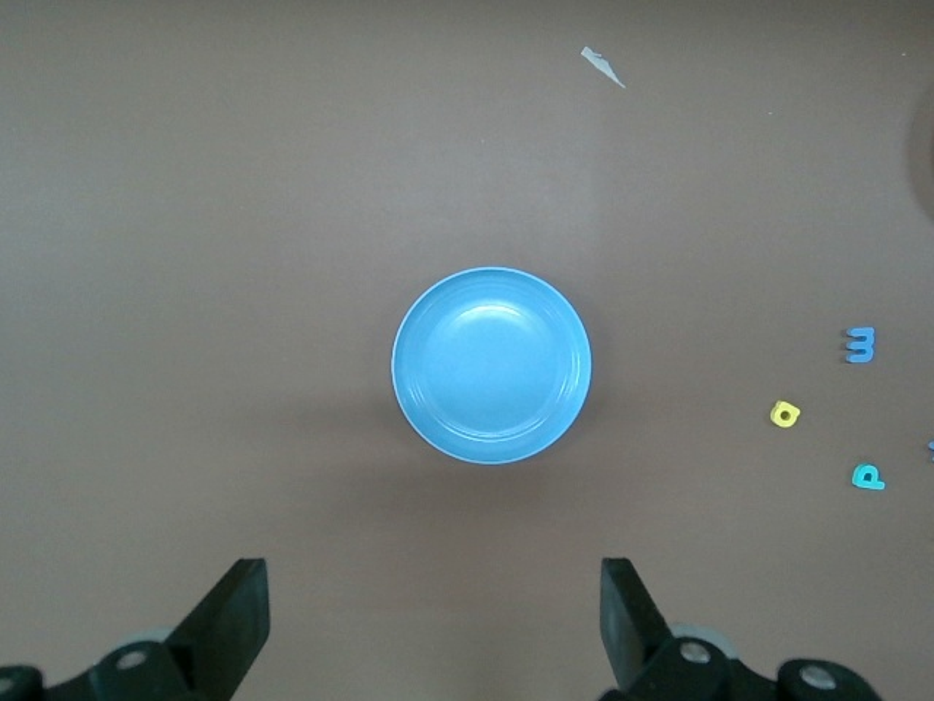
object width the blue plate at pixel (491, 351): 19 centimetres
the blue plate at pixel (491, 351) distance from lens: 58 centimetres
